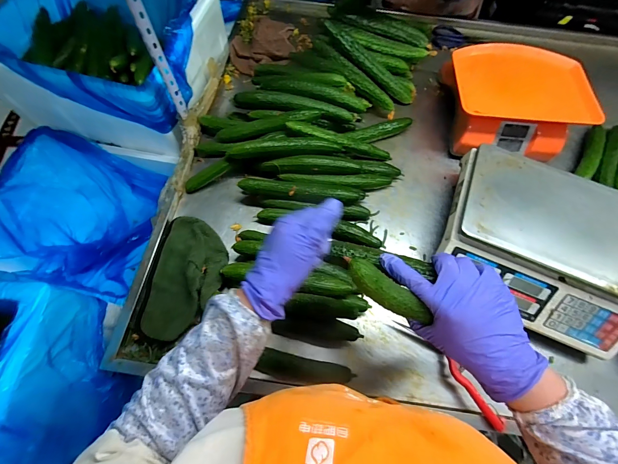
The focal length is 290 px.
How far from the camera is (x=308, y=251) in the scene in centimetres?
31.1

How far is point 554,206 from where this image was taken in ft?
1.760

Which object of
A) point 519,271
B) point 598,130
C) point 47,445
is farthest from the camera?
point 598,130

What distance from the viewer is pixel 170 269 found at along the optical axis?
54.6 cm

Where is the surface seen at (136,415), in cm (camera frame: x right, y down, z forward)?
(-16.5, 17.5, 27.9)

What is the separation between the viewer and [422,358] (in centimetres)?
52.4

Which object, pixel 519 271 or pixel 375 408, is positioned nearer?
pixel 375 408

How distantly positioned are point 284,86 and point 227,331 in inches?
21.40

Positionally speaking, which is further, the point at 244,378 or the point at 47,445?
the point at 47,445

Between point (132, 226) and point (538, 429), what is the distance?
964 mm

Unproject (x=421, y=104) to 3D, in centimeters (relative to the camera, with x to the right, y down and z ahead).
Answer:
(30.0, -34.0, 77.8)

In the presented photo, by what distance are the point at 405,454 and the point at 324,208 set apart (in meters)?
0.225

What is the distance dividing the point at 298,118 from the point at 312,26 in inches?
17.85

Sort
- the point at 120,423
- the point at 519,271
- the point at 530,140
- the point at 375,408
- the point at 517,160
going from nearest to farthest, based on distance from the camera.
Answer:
the point at 375,408, the point at 120,423, the point at 519,271, the point at 517,160, the point at 530,140

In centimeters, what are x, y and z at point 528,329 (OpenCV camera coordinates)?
(40.7, 18.0, 54.0)

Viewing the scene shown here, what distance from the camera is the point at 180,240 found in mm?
567

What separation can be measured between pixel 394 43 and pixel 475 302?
750 mm

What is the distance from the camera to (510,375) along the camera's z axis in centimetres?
28.0

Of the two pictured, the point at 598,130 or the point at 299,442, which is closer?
the point at 299,442

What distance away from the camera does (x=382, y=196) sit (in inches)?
25.98

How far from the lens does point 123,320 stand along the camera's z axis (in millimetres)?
516

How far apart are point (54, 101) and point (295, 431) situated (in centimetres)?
81.8

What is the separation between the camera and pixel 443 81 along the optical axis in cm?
78.3
